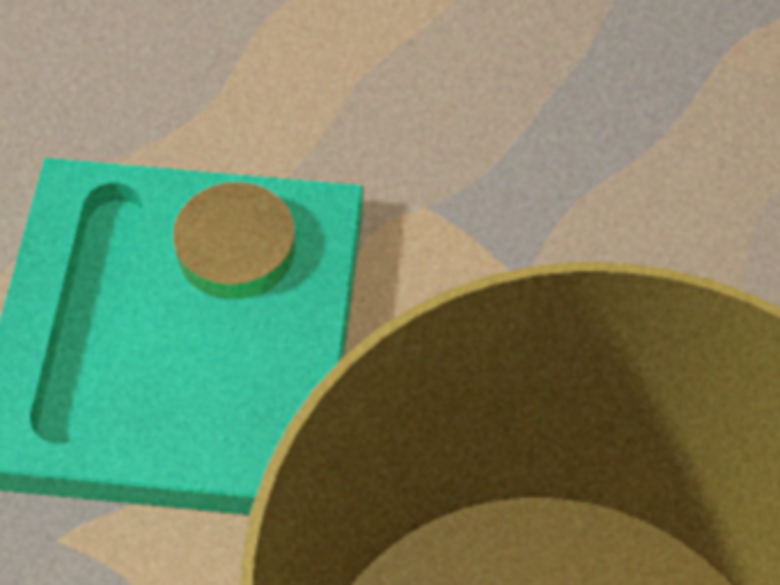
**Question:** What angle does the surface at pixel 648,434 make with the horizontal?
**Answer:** roughly 88°

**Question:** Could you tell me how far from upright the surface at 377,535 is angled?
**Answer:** roughly 4°

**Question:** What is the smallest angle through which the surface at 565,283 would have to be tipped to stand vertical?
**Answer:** roughly 1°

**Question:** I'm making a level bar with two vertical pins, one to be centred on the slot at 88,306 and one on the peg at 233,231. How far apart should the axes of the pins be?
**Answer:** roughly 3 centimeters

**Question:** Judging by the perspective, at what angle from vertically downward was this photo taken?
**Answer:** roughly 31°

